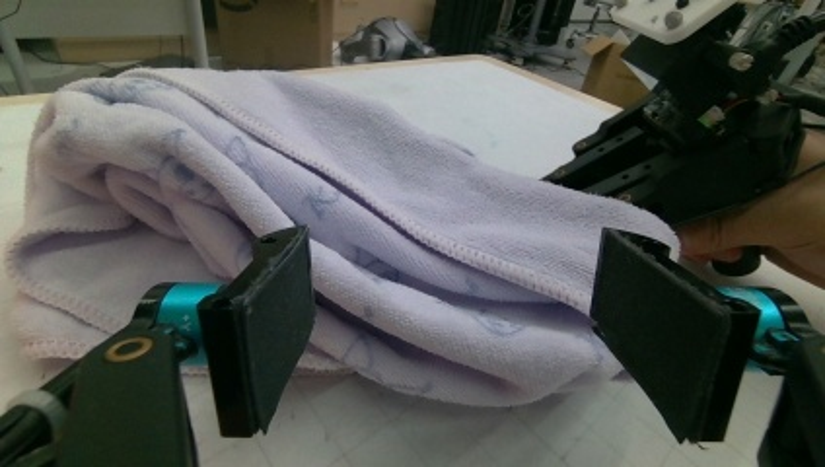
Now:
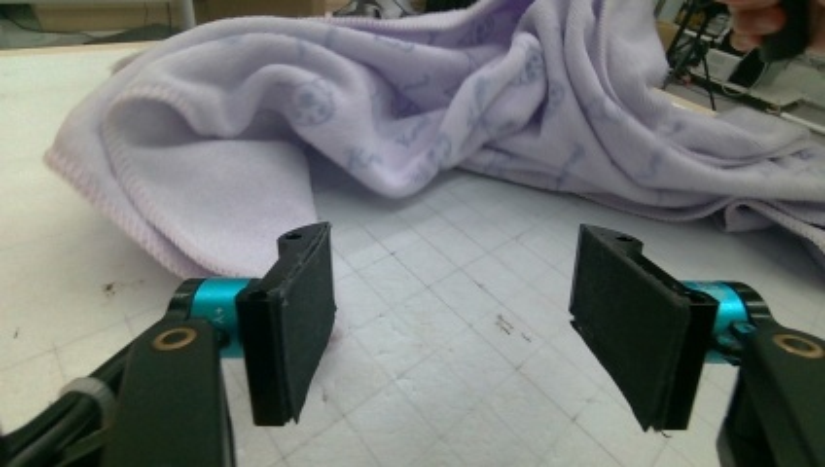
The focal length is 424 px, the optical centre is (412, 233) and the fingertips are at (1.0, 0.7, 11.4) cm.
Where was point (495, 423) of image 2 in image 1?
[486, 461]
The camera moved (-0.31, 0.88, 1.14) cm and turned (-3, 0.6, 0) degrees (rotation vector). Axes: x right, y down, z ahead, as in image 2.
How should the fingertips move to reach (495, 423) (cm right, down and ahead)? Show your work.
In image 1: (486, 461)
Lens distortion: small
Corrected for the turn = (486, 461) rotated by (3, -0.6, 0) degrees = (480, 433)
Disparity in x = 480 - 495 = -15 px
Pixels from centre = 480 - 412 = 68 px
Depth = (focal length * move right - pixels from centre * move ahead) / disparity = (424 * (-0.31) - 68 * 1.14) / (-15) = (-131.44 - 77.52) / (-15) = -208.96 / (-15) = 13.9 cm
Right of the camera = (x - centre x) * depth / focal length = (495 - 412) * 13.9 / 424 = 2.7 cm
Down from the camera = (y - centre y) * depth / focal length = (423 - 233) * 13.9 / 424 = 6.2 cm
Offset = (right, down, depth) - fingertips = (2.7, 6.2, 13.9) - (1.0, 0.7, 11.4) = (1.7, 5.5, 2.5) cm
Between the fingers? no
